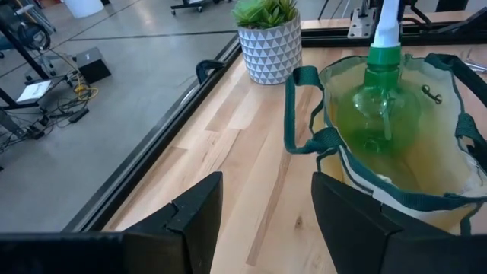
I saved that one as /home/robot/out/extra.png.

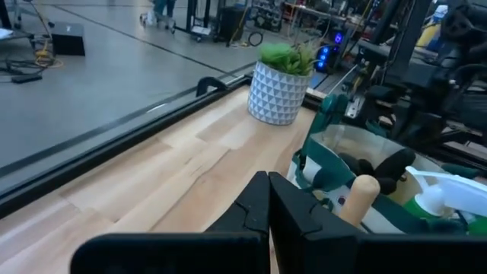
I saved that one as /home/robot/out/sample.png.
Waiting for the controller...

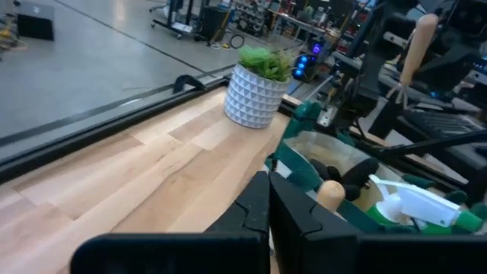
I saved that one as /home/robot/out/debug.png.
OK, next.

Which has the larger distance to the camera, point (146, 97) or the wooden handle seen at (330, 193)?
point (146, 97)
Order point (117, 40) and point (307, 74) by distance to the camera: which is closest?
point (117, 40)
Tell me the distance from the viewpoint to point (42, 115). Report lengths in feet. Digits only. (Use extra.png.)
8.4
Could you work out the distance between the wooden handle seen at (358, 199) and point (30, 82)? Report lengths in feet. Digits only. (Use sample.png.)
8.9
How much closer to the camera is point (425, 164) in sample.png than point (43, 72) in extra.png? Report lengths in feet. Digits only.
8.8
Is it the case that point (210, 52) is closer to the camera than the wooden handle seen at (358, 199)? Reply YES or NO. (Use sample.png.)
NO
